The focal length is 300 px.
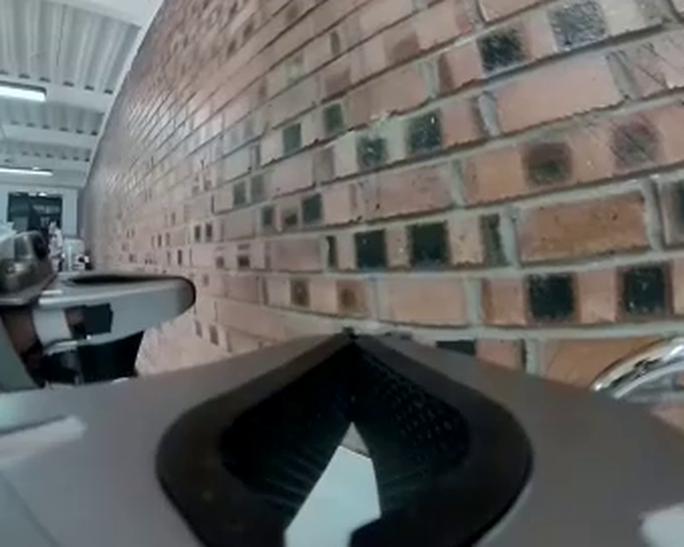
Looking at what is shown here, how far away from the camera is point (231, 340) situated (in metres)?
0.658

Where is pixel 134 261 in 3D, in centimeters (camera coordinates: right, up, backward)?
(-99.4, 1.4, -132.5)

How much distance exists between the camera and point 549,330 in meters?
0.251

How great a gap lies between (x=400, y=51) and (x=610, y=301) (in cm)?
34.2

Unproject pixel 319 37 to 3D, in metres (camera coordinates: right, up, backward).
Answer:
(-0.037, 0.359, -0.375)

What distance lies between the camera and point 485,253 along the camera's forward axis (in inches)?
11.01

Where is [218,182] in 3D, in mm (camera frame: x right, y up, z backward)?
(-276, 192, -628)

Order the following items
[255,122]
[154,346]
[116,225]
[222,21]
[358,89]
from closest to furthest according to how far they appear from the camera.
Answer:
[358,89] < [255,122] < [222,21] < [154,346] < [116,225]

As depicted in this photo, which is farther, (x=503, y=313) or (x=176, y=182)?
(x=176, y=182)

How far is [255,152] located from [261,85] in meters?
0.131

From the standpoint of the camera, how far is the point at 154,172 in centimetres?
100.2

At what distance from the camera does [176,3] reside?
35.13 inches

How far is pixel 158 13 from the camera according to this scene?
110.9 centimetres

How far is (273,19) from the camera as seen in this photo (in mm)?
446

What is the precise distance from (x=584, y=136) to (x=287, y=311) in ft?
1.498

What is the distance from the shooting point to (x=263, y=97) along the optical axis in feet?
1.597

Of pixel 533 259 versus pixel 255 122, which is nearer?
pixel 533 259

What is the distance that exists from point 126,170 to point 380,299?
1741 mm

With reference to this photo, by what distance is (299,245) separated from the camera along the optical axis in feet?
1.511

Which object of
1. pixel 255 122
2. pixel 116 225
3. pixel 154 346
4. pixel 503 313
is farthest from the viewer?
pixel 116 225

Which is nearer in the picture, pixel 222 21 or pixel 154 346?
pixel 222 21

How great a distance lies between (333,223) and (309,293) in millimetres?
118

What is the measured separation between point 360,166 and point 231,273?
0.388 metres
